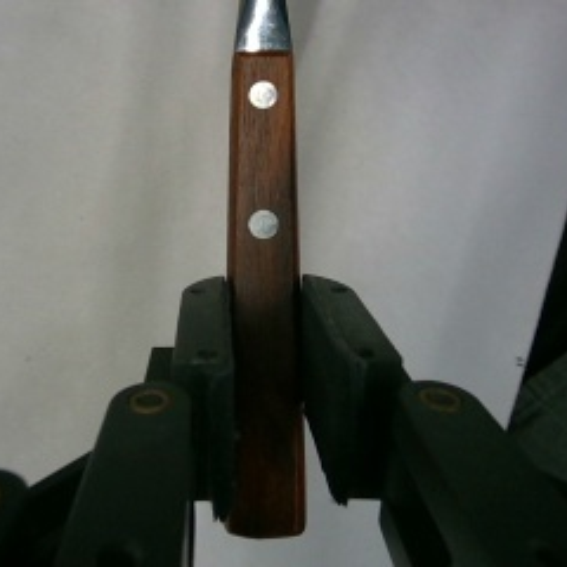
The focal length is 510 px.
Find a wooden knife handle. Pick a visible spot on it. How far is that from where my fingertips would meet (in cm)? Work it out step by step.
Where the fingertips would meet: at (265, 318), depth ≈ 11.4 cm
Wooden knife handle: at (268, 506), depth ≈ 8.5 cm
Forward = object depth − fingertip depth = 8.5 − 11.4 = -2.9 cm
Right of the fingertips ≈ -0.2 cm
Down from the fingertips ≈ 3.0 cm
Total distance = √(forward² + right² + down²) = √((-2.9)² + (-0.2)² + 3.0²) = 4.2 cm
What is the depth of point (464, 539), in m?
0.048
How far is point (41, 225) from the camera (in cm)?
15.6
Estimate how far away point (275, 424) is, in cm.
8.7
